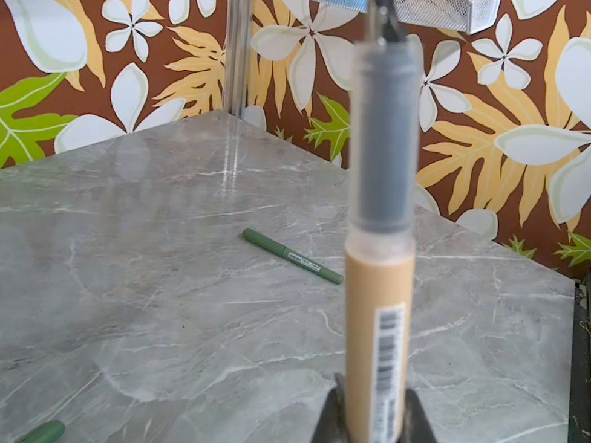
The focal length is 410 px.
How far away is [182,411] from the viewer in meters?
0.361

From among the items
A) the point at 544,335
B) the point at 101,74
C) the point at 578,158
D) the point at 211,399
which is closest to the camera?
the point at 211,399

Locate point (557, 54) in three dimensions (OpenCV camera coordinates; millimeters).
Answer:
(364, -218, 495)

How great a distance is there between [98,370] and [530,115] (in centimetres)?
59.4

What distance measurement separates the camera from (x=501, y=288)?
0.518 meters

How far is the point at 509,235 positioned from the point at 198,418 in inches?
21.03

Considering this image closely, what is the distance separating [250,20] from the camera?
2.581 ft

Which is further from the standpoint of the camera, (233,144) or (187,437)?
(233,144)

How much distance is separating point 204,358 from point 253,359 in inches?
1.71

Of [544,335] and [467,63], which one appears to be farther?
[467,63]

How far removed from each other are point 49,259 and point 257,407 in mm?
267

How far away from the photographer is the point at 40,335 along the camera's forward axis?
1.323ft

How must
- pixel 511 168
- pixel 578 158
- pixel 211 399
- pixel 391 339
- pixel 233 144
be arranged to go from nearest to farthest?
1. pixel 391 339
2. pixel 211 399
3. pixel 578 158
4. pixel 511 168
5. pixel 233 144

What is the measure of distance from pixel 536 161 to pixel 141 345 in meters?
0.560

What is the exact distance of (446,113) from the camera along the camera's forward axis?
0.625 metres

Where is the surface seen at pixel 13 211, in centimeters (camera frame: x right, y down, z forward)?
(-31.0, -1.5, 52.8)

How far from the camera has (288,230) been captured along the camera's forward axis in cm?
56.1

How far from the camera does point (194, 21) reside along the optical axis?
72.2 cm

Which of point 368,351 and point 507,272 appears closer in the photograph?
point 368,351

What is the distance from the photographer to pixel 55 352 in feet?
1.291

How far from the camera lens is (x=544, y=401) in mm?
391

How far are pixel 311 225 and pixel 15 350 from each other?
0.324m

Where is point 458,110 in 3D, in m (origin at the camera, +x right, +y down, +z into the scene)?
(0.264, -0.167, 0.610)
